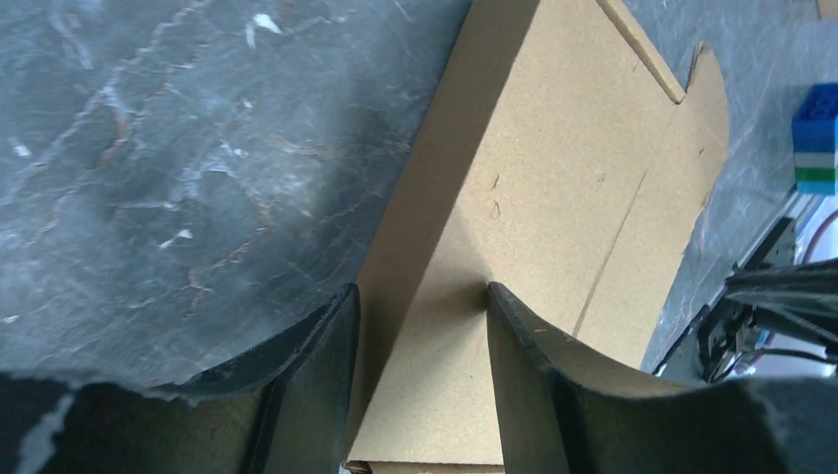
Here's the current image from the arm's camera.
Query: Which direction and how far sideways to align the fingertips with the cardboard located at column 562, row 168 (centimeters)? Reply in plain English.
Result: From here, 5.4cm right.
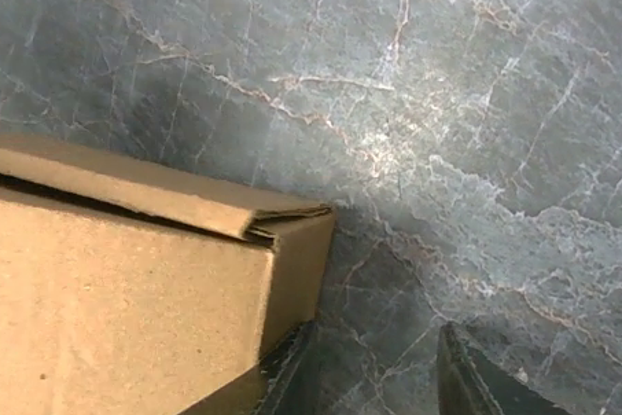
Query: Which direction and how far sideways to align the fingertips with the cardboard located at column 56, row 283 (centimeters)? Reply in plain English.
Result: From here, 6.6cm left.
